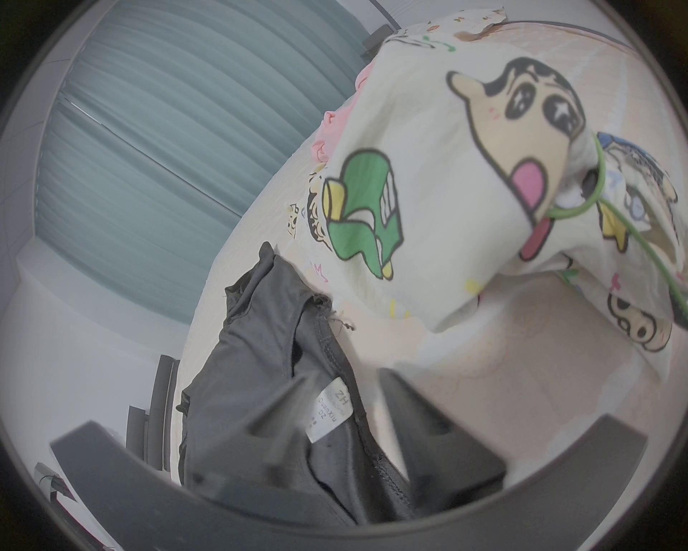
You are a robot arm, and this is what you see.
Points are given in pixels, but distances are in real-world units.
- Distance of the point at <330, 321> relative to the point at <379, 108>? Roughly is fine. Reply in plain English.
- The vector from the point at <379, 108> to the point at <330, 321> has a length of 138 millimetres.
- Say the depth of the point at <329, 367>. Roughly is fine. Reply in plain English.
- The point at <329, 367> appears at a camera distance of 119 millimetres.
- How far off is the point at <379, 108> from whoever took this picture? Roughly is fine. Reply in plain English.
- The z-distance from the camera to the point at <379, 108> is 40 millimetres.
- From where this photo was taken, how far away is the point at <189, 277>? Roughly is fine. Reply in plain English.
- Measured from the camera, the point at <189, 277> is 1514 millimetres away.
- Of the point at <330, 321> and the point at <311, 107>, which lies nearer to the camera? Reply in plain English.
- In this photo, of the point at <330, 321> and the point at <311, 107>, the one closer to the camera is the point at <330, 321>.
- What's the range from the camera to the point at <203, 315>? Roughly is fine. Reply in plain English.
- The point at <203, 315> lies at roughly 580 millimetres from the camera.
- depth of the point at <258, 178>
Roughly is fine. Reply in plain English.
- The z-distance from the camera to the point at <258, 178> is 1206 millimetres.
